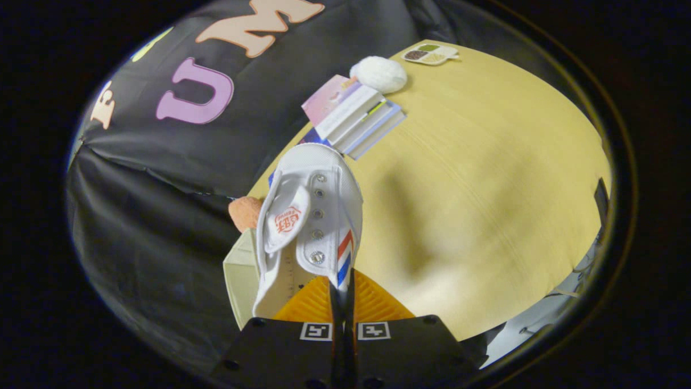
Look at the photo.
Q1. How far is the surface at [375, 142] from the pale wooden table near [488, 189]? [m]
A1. 0.258 m

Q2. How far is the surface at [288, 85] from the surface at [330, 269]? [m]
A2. 0.701 m

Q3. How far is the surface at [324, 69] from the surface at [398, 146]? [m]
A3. 0.484 m

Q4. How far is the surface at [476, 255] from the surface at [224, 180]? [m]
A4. 0.971 m

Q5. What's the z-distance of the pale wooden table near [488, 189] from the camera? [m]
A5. 0.228 m

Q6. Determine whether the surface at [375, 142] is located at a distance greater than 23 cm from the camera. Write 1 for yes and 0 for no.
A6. 1

